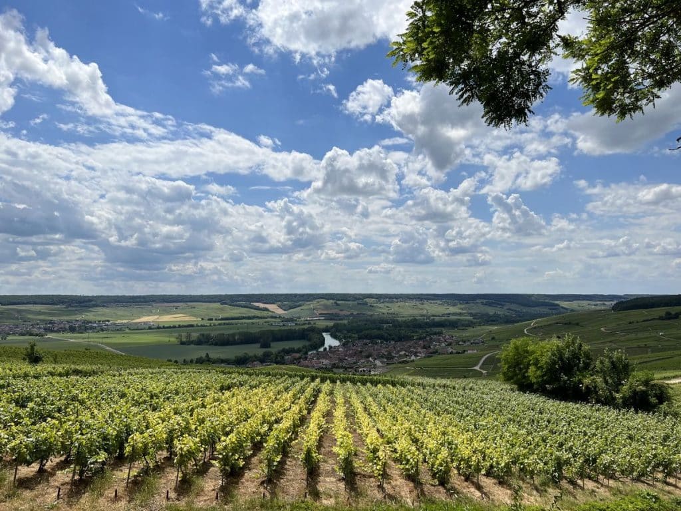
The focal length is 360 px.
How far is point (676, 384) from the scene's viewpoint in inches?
2248

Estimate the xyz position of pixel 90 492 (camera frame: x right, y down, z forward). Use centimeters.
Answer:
(-840, 795, 1227)

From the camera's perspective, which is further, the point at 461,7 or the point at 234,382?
the point at 234,382

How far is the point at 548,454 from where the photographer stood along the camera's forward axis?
63.4 ft

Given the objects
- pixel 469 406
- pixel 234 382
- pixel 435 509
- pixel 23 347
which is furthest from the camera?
pixel 23 347

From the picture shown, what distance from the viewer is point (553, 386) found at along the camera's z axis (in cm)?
5831

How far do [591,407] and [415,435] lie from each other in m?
35.9

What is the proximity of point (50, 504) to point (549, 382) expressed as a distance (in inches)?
2602

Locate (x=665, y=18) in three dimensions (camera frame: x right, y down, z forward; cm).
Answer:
(803, -584, 902)

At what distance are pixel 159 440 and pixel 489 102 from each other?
663 inches

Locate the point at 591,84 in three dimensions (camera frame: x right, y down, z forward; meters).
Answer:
(6.55, -4.45, 9.52)

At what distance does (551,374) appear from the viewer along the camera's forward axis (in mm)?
59125

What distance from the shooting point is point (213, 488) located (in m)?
13.7

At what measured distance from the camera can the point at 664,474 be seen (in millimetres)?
21188

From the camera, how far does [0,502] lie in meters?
11.1

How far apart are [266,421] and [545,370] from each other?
53.7 metres

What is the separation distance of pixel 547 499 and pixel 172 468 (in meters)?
16.2

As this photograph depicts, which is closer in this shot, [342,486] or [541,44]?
[541,44]

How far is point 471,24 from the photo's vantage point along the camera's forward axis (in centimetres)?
866

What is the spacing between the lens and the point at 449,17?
8.30m

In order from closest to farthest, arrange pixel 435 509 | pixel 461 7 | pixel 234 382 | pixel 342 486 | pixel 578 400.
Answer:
pixel 461 7 → pixel 435 509 → pixel 342 486 → pixel 234 382 → pixel 578 400

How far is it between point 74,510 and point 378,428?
18268 millimetres

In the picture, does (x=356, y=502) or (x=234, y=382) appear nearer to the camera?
(x=356, y=502)
